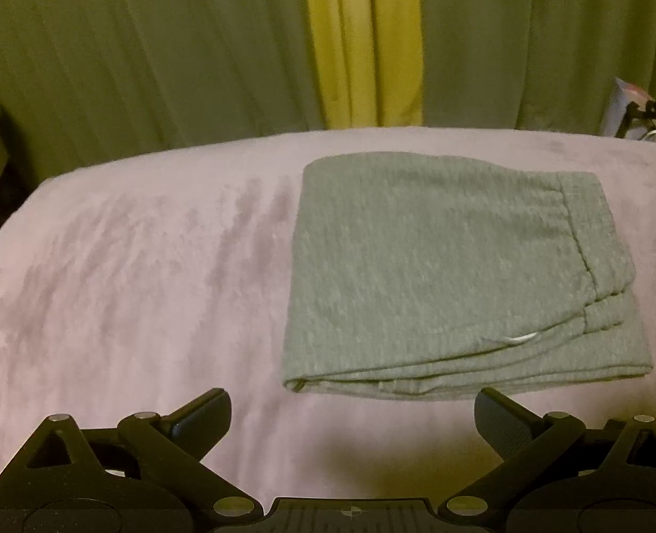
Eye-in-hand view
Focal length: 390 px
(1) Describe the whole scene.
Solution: A folded grayish-green piece of fabric lies on a soft, pale pink plush cover. Behind it hang green curtains with a bright yellow section between them. The dark jaws of a gripper reach in from the bottom of the picture, one on each side.
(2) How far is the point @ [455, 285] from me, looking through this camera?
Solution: 0.335 m
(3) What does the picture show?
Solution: It shows a folded grayish-green cloth item on a pink plush cover, with a black open gripper in front and green and yellow curtains behind.
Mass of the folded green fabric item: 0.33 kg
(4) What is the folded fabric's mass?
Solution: The folded fabric's mass is 0.33 kg.
